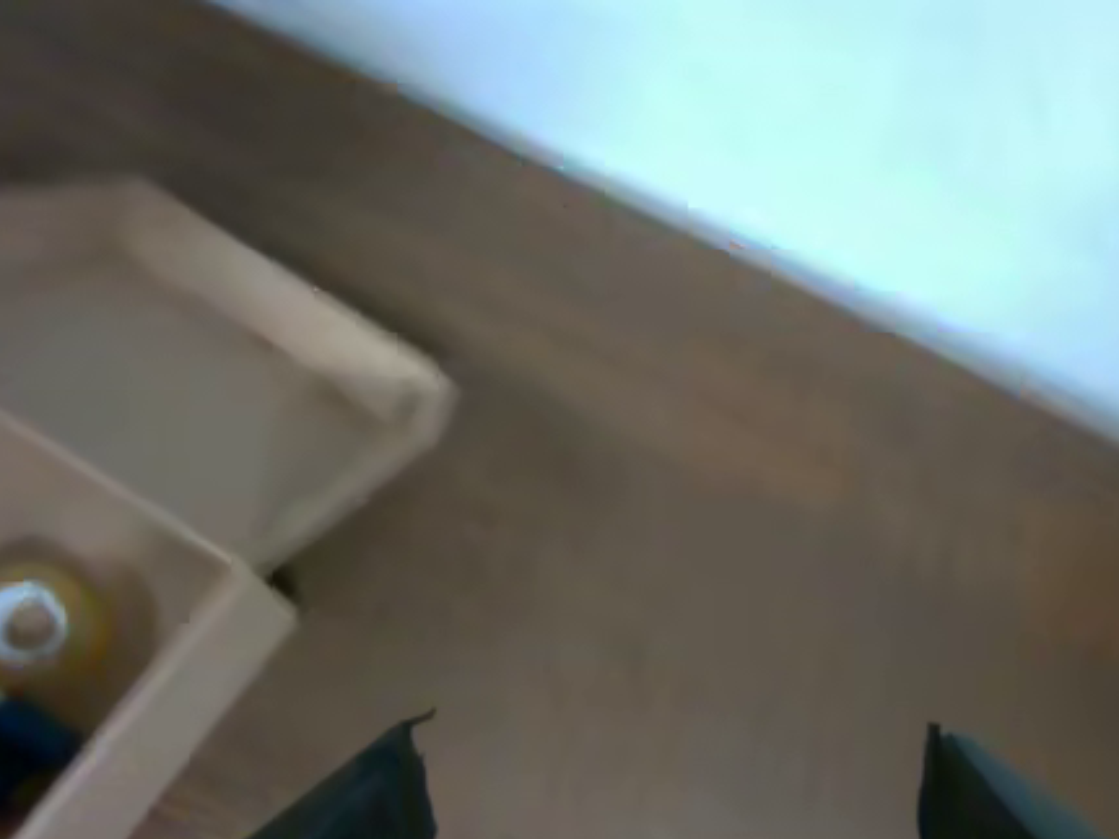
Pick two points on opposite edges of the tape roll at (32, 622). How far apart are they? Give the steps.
Actual size ≈ 5.7 cm
Edge pixels: (31, 562), (31, 687)
Size in the image = 687 - 562 = 125 px
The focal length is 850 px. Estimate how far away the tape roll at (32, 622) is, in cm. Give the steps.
Distance = focal length × actual size / size in the image = 850 × 5.7 / 125 = 38.8 cm
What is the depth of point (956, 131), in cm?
40.3
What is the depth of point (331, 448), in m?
0.444
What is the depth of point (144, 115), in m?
0.485
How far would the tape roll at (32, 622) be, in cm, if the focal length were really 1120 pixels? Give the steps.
Distance = focal length × actual size / size in the image = 1120 × 5.7 / 125 = 51.1 cm
